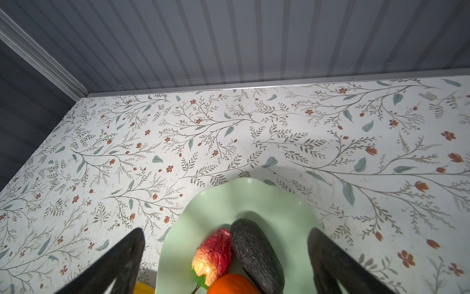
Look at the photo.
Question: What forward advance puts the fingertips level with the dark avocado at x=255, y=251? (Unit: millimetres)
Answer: 66

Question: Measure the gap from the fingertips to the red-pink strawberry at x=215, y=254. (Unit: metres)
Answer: 0.155

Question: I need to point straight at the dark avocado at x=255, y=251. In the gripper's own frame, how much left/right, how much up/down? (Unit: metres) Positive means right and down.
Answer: 0.038, 0.121

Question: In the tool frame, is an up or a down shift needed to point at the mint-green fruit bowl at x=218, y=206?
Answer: down

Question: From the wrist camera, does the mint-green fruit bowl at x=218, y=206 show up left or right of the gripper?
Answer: left

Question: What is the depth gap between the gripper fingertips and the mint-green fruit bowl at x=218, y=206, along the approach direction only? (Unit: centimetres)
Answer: 12.9

